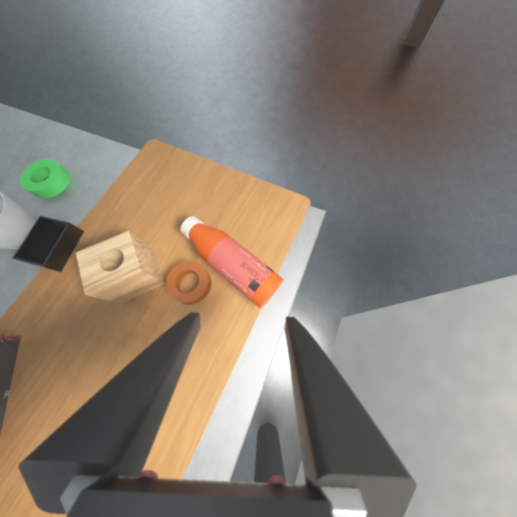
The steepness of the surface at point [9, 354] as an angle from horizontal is 90°.
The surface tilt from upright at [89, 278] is 90°.
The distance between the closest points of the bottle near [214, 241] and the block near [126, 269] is 5.1 centimeters.
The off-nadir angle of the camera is 20°.
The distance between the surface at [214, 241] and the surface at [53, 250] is 22.8 centimeters.
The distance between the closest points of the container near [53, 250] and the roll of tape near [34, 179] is 5.9 centimeters.
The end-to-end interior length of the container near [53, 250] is 6.3 centimeters.
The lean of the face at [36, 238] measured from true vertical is 0°.
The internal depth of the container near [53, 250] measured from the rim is 2.5 centimeters.
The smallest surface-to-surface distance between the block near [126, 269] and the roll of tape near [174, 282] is 1.0 centimeters.
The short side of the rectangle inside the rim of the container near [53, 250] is 4.4 centimeters.
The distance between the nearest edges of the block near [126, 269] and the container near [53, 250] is 6.9 centimeters.
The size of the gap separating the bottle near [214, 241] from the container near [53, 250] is 16.3 centimeters.
